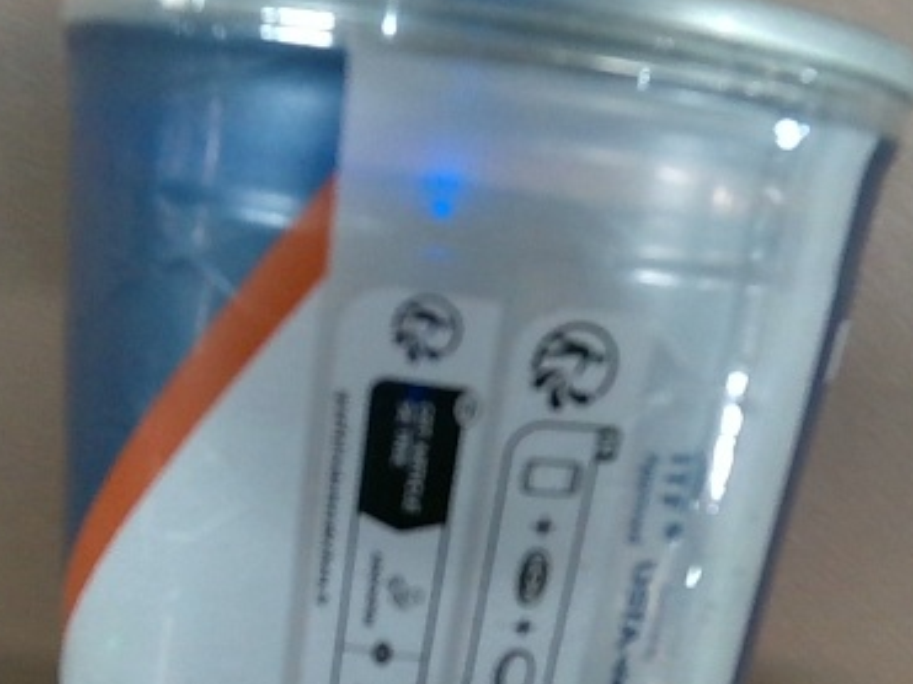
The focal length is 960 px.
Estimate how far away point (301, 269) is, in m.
0.071
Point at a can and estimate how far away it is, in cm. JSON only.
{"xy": [468, 242], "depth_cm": 7.0}
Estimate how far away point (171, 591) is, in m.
0.080
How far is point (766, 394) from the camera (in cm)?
8.3
